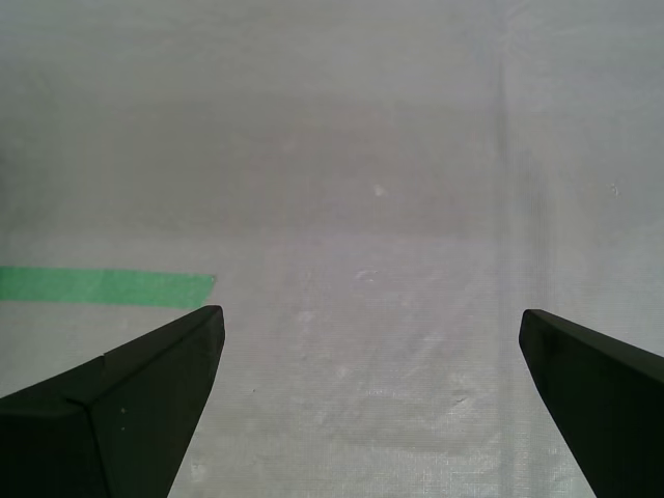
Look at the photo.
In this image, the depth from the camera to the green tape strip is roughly 21.9 cm.
